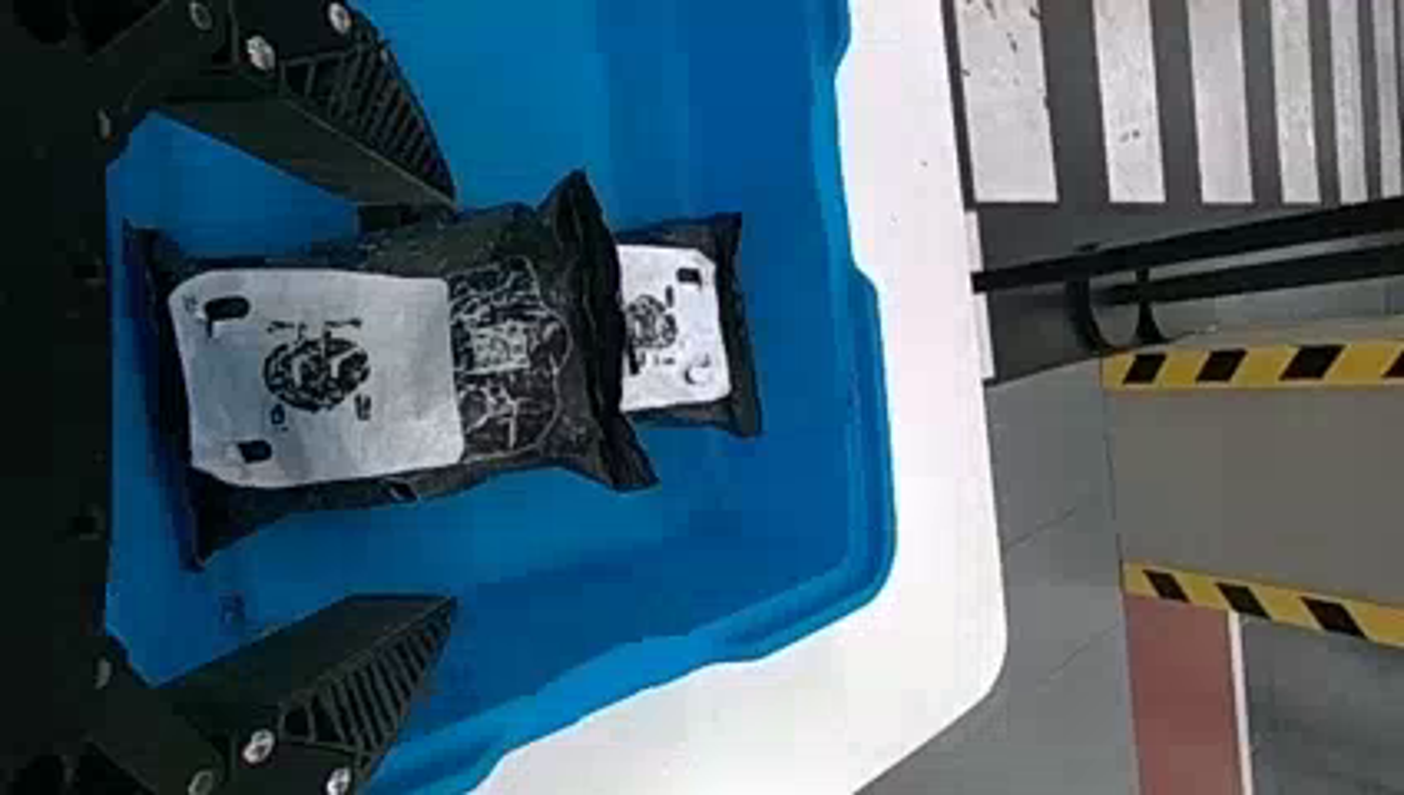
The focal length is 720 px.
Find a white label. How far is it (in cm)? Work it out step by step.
Location: (312, 346)
Edge pixels: (185, 386), (452, 357)
Apparent size = √((452 − 185)² + (386 − 357)²) = 269 px
Actual size ≈ 6.4 cm
Depth = focal length × actual size / apparent size = 720 × 6.4 / 269 = 17.1 cm
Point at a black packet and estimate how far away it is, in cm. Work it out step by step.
Location: (504, 273)
Edge pixels: (160, 400), (620, 320)
Apparent size = √((620 − 160)² + (400 − 320)²) = 467 px
Actual size ≈ 12.0 cm
Depth = focal length × actual size / apparent size = 720 × 12.0 / 467 = 18.5 cm
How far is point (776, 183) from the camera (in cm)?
27.2
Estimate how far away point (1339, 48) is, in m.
3.72
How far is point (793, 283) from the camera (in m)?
0.27
